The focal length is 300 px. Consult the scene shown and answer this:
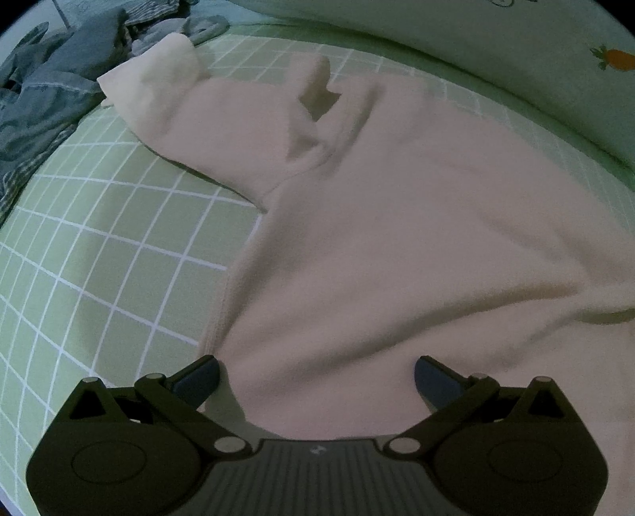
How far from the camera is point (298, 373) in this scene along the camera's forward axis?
0.144m

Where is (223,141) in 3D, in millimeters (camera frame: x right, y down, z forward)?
(-82, -116, 211)

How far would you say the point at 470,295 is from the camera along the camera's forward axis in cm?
15.2

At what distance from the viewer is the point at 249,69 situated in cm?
25.7

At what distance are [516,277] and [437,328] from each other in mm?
70

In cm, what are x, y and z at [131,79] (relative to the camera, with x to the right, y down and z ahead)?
(-18.9, -20.0, 18.9)

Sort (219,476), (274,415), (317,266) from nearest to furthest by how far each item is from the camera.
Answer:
(219,476), (274,415), (317,266)

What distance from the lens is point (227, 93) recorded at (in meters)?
0.238

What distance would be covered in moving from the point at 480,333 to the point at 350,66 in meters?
0.300

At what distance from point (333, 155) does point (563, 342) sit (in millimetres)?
217

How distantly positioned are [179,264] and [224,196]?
57 millimetres

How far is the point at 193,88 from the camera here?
24.5 cm

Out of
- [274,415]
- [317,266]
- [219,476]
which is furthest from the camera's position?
[317,266]

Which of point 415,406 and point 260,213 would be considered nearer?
point 415,406

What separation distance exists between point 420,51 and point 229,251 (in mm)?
347

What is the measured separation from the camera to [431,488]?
0.043 meters

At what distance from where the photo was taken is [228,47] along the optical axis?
284 mm

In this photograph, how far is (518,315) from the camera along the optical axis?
0.505 ft

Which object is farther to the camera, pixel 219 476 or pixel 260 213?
pixel 260 213

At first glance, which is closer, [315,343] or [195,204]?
[315,343]

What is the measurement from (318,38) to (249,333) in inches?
14.92

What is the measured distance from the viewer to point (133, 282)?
6.55 inches

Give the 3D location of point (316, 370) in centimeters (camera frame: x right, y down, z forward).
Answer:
(-0.4, 4.5, 14.5)
